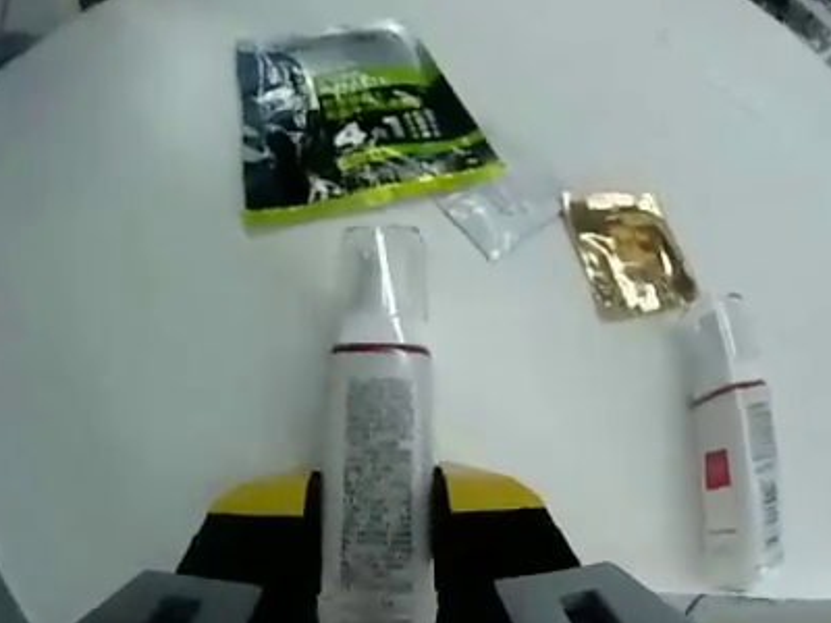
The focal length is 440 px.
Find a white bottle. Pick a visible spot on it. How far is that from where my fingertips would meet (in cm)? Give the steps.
Where the fingertips would meet: at (414, 458), depth ≈ 12.8 cm
White bottle: at (379, 420), depth ≈ 10.6 cm
Ahead = object depth - fingertip depth = 10.6 - 12.8 = -2.2 cm
Right of the fingertips ≈ -1.1 cm
Down from the fingertips ≈ -2.0 cm
Straight-line distance = √(ahead² + right² + down²) = √((-2.2)² + (-1.1)² + (-2.0)²) = 3.2 cm
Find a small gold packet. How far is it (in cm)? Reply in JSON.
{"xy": [638, 275], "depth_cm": 17.6}
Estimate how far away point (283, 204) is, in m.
0.189
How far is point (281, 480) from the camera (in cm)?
9.8
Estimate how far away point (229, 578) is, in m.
0.061
